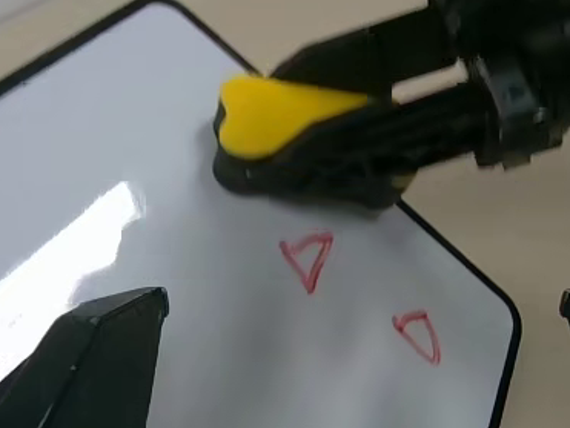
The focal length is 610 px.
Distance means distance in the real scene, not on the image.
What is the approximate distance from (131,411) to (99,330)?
0.052ft

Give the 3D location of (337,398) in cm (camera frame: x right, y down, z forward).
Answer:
(1.7, 6.0, 19.3)

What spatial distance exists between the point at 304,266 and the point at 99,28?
0.105 metres

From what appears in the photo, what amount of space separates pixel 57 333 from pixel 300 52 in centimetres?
15.0

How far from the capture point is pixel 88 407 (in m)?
0.070

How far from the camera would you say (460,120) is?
17.3 cm

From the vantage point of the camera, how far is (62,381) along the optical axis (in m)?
0.067

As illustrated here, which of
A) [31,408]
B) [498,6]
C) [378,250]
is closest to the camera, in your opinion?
[31,408]

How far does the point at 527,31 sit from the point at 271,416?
0.130 metres

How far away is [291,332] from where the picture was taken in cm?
19.7

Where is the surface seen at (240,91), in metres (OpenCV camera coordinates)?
(-0.014, -0.038, 0.193)

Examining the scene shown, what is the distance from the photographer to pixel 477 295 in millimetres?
243

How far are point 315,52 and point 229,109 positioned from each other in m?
0.035

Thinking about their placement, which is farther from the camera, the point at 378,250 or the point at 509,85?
the point at 378,250

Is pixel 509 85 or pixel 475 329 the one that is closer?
pixel 509 85

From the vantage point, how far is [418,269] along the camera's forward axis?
0.233 metres

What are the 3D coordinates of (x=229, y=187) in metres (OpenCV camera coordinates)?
(-0.018, -0.008, 0.204)

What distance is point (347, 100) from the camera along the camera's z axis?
200 millimetres

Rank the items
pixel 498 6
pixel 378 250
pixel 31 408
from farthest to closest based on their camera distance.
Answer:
pixel 378 250 > pixel 498 6 > pixel 31 408

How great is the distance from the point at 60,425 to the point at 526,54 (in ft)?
0.477

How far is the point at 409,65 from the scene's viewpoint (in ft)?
0.669

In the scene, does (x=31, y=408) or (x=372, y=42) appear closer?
(x=31, y=408)

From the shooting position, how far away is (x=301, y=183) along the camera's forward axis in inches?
7.58
